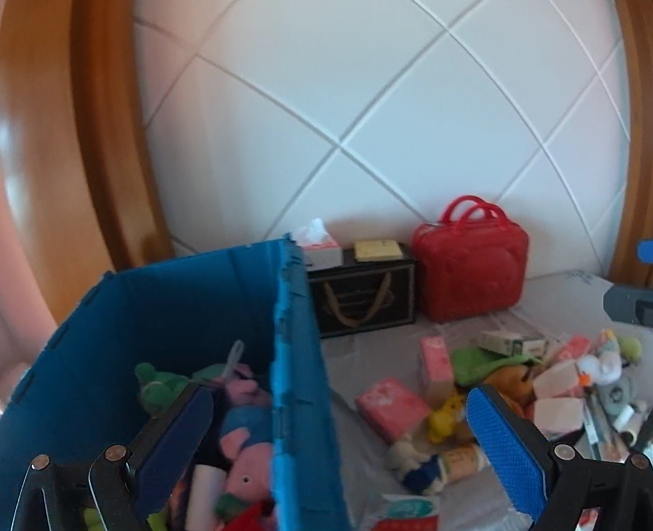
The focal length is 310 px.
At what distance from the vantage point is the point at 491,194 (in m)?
0.767

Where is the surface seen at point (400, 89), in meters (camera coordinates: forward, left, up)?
(0.640, -0.169, 0.423)

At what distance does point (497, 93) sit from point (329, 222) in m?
0.582

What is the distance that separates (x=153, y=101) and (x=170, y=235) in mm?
351

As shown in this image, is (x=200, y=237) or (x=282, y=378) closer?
(x=282, y=378)

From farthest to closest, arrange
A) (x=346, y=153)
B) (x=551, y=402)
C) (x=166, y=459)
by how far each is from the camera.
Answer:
(x=346, y=153) → (x=551, y=402) → (x=166, y=459)

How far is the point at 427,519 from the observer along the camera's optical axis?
1.030 ft

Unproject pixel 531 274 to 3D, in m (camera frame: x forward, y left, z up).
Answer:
(0.895, -0.696, -0.018)

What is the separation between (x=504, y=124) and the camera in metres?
0.683

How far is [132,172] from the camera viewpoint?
0.554m

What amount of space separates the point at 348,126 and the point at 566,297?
2.678 ft

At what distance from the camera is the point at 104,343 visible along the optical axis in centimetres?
45.2

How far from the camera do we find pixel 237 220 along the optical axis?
0.743 m

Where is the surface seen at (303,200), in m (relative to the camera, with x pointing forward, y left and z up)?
(0.739, 0.056, 0.158)

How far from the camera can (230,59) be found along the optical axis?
0.575m

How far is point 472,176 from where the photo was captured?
2.441 feet

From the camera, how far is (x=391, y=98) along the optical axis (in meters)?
0.649

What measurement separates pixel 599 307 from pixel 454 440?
2.293 feet

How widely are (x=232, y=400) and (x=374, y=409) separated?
0.246 meters

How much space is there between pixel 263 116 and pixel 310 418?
0.639 metres

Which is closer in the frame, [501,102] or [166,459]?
[166,459]

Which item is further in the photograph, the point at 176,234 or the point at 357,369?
the point at 176,234

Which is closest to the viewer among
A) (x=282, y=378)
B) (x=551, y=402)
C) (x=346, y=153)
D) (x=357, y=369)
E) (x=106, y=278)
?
(x=282, y=378)
